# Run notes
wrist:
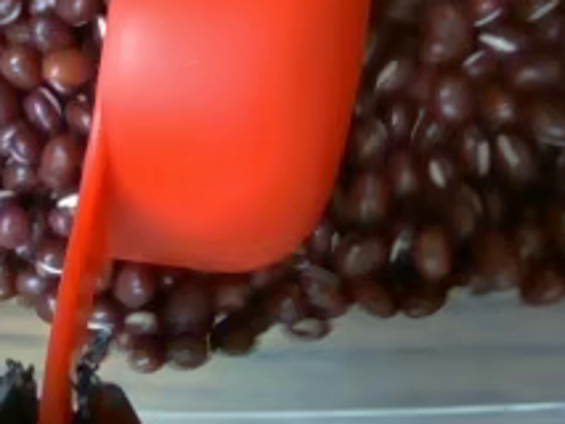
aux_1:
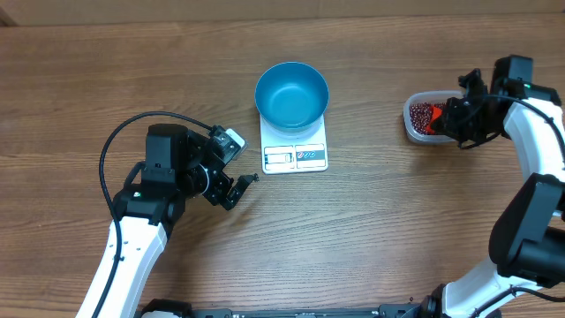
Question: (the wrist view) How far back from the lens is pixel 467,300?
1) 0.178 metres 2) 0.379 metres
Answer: 1

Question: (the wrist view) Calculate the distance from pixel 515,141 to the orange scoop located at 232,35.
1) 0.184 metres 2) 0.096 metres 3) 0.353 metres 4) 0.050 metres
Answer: 4

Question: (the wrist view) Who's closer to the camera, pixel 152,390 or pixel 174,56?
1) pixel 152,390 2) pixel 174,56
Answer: 2

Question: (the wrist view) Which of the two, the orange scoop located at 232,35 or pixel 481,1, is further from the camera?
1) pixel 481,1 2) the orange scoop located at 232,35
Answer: 1

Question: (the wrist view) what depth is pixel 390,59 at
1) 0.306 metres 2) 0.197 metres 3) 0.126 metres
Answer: 3

